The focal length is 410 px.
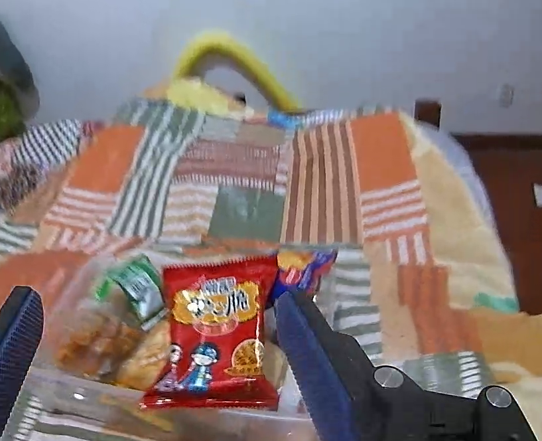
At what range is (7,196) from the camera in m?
0.97

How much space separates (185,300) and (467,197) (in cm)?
47.5

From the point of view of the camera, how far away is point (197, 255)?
1.706 ft

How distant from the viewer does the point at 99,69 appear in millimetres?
1576

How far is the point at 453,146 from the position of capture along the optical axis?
2.436 feet

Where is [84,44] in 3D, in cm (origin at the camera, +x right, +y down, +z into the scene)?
(-76.5, -75.7, 150.4)

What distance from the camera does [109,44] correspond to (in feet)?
4.95

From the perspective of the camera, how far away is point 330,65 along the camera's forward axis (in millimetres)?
1564

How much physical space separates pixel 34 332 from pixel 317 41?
1.60 metres

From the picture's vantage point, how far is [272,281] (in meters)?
0.30

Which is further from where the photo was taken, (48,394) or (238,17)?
(238,17)

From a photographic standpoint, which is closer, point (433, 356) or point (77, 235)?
point (433, 356)

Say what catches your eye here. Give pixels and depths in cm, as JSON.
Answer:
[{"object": "box", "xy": [269, 432], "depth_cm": 28.1}, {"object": "blue-red packet", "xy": [302, 269], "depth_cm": 31.9}]

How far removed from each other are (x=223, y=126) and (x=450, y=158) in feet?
1.54

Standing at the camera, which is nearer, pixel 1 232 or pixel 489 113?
pixel 1 232

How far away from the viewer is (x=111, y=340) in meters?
0.32

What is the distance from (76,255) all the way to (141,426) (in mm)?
276

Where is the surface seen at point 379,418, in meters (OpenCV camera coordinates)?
(0.024, 0.039, 0.075)
